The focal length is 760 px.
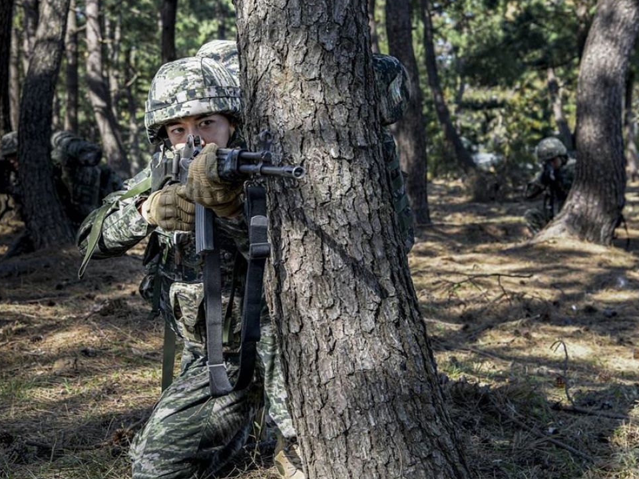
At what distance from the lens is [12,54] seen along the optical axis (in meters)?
18.6

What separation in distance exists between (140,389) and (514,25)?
17.9m

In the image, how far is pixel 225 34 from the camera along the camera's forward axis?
109 feet

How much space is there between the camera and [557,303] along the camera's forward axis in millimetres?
6850

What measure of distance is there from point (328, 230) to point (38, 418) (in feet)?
7.82

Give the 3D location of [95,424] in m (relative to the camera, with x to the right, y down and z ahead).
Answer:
(-1.15, 0.95, 3.85)

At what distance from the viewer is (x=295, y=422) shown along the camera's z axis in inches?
102

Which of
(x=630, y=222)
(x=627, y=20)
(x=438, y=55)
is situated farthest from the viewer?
(x=438, y=55)

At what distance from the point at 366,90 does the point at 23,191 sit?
6588mm

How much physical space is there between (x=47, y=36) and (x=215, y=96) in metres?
5.96

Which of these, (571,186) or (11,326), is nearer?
(11,326)

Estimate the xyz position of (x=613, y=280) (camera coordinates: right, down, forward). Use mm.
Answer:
(3003, 418, 7777)

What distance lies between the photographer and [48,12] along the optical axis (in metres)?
8.27

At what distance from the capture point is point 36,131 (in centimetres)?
810

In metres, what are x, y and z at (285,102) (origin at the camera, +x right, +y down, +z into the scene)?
(-0.11, -0.44, 2.42)

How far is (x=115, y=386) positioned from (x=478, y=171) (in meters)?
13.9

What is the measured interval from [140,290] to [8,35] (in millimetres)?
7378

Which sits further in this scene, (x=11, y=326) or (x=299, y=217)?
(x=11, y=326)

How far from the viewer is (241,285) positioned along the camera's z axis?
3.37 m

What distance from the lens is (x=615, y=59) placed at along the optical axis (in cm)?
884

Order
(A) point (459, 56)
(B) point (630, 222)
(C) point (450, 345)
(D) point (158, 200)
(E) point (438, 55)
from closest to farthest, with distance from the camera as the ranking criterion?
(D) point (158, 200) → (C) point (450, 345) → (B) point (630, 222) → (A) point (459, 56) → (E) point (438, 55)

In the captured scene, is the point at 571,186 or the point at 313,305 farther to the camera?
the point at 571,186

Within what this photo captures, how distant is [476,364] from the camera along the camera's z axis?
501 cm
